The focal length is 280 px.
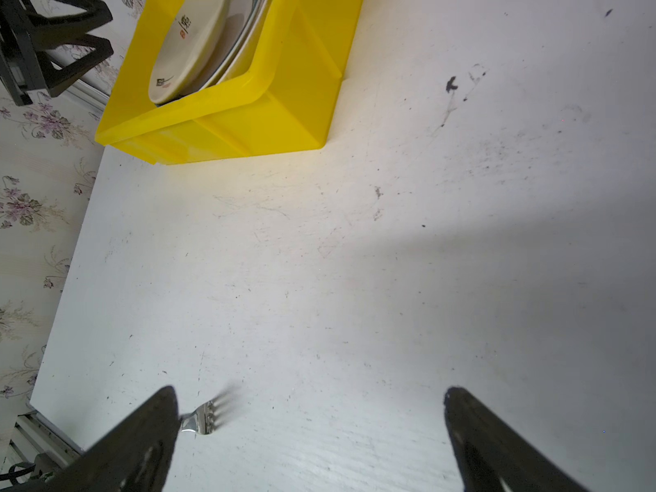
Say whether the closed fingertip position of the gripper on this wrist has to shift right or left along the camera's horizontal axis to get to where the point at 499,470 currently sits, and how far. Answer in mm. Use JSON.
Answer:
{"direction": "right", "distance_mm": 50}

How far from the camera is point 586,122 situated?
162mm

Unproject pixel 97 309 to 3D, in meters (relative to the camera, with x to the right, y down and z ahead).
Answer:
(-0.401, 0.104, 0.451)

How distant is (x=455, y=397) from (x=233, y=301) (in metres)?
0.228

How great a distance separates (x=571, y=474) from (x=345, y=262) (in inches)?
6.04

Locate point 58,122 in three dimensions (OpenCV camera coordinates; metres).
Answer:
(-0.691, -0.296, 0.654)

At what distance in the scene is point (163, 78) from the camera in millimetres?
308

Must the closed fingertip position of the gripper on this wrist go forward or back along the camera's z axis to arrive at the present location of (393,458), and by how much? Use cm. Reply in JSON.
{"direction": "forward", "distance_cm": 7.4}

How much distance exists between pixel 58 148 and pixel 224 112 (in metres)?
0.744

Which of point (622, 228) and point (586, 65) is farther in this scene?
point (586, 65)

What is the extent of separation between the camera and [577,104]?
0.166 m

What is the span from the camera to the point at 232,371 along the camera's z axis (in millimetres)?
252

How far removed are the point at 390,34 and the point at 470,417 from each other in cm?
28.3

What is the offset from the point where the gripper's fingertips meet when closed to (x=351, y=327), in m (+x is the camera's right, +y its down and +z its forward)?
(0.024, 0.006, 0.108)

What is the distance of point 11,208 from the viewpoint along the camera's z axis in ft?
1.868

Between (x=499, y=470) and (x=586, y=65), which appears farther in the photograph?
(x=586, y=65)

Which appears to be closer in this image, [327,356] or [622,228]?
[622,228]

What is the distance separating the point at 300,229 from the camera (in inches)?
9.92

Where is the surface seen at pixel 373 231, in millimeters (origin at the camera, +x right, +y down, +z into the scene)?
(34, -10, 213)

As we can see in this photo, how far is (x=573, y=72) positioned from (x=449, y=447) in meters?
0.213

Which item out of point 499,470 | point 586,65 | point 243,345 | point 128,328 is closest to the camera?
point 499,470

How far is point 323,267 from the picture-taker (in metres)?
0.228

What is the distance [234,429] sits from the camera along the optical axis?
234mm

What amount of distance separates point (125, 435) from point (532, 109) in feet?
0.793

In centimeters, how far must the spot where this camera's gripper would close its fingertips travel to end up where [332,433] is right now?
11.9

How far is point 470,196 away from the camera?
0.184 meters

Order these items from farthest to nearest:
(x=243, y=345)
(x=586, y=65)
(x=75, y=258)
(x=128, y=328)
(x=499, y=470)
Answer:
(x=75, y=258) > (x=128, y=328) > (x=243, y=345) > (x=586, y=65) > (x=499, y=470)
